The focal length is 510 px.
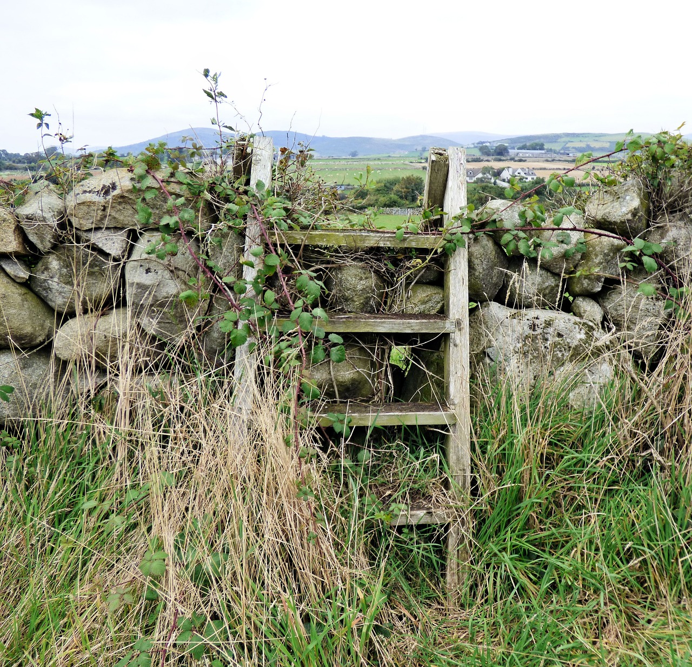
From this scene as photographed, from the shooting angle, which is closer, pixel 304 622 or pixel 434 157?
pixel 304 622

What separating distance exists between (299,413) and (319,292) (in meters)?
0.62

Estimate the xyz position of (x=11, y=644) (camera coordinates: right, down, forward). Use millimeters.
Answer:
(-1415, 1311, 2176)

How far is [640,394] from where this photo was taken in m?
2.96

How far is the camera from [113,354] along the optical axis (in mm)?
3102

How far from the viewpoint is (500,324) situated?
10.3ft

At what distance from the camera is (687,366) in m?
2.66

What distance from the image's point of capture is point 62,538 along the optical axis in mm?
2520

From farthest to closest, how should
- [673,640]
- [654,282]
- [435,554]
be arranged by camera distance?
[654,282], [435,554], [673,640]

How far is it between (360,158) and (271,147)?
1719 millimetres

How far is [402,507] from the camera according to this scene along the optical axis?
8.27ft

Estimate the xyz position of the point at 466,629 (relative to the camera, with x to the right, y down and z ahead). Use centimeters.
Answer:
(57, 140, 244)

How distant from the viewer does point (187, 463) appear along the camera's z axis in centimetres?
249

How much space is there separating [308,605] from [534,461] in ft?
4.32

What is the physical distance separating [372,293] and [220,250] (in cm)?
98

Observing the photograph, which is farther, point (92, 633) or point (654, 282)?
point (654, 282)

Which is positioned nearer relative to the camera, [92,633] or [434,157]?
[92,633]

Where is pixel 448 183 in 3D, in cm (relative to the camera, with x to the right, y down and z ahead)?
(65, -94, 323)

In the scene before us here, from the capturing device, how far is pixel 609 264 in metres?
3.58

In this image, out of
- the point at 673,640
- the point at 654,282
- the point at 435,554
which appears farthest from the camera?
the point at 654,282

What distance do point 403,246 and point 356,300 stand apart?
0.44 metres

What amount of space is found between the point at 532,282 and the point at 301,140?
1.81 meters

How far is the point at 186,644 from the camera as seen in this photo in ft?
6.98
